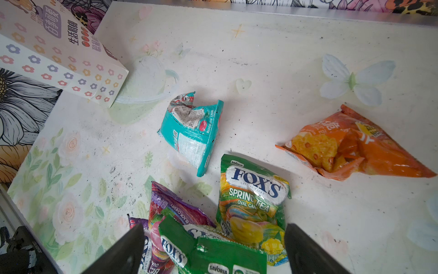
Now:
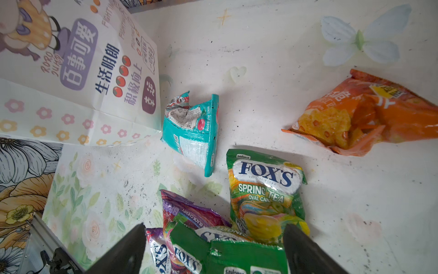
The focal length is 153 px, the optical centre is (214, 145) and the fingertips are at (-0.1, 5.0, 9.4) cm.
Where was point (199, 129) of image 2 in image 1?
[200, 130]
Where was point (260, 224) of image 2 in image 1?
[244, 228]
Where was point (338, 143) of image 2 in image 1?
[324, 166]
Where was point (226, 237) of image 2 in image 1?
[213, 236]
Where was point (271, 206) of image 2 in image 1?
[257, 214]
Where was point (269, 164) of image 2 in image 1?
[261, 174]
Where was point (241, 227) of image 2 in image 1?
[225, 229]
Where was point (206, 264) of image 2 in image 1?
[191, 258]
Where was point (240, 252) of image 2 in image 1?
[225, 251]
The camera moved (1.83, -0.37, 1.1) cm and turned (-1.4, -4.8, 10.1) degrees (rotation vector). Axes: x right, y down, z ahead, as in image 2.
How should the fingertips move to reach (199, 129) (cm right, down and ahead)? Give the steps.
Match in image 1: (200, 130)
Lens distortion: small
With the camera's turn undone = (200, 130) rotated by (1.4, 4.8, -10.1) degrees = (210, 128)
Parallax in x = 210 − 199 = 11 px
Pixels from centre = 210 − 214 = -4 px
Depth = (focal length × move right − pixels from centre × move ahead) / parallax = (153 × 1.83 − (-4) × 1.1) / 11 = (279.99 − (-4.4)) / 11 = 284.39 / 11 = 25.9 cm
Right of the camera ≈ -2.5 cm
Down from the camera ≈ -2.4 cm
From the fingertips = (right, down, depth) − fingertips = (-2.5, -2.4, 25.9) − (-0.1, 5.0, 9.4) = (-2.4, -7.4, 16.5) cm
Between the fingers? no
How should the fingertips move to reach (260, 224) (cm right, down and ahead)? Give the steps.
Match in image 1: (244, 228)
Lens distortion: small
With the camera's turn undone = (244, 228) rotated by (1.4, 4.8, -10.1) degrees = (271, 217)
Parallax in x = 271 − 260 = 11 px
Pixels from centre = 271 − 214 = 57 px
Depth = (focal length × move right − pixels from centre × move ahead) / parallax = (153 × 1.83 − 57 × 1.1) / 11 = (279.99 − 62.7) / 11 = 217.29 / 11 = 19.8 cm
Right of the camera ≈ 5.9 cm
Down from the camera ≈ 9.5 cm
From the fingertips = (right, down, depth) − fingertips = (5.9, 9.5, 19.8) − (-0.1, 5.0, 9.4) = (6.0, 4.5, 10.4) cm
Between the fingers? no
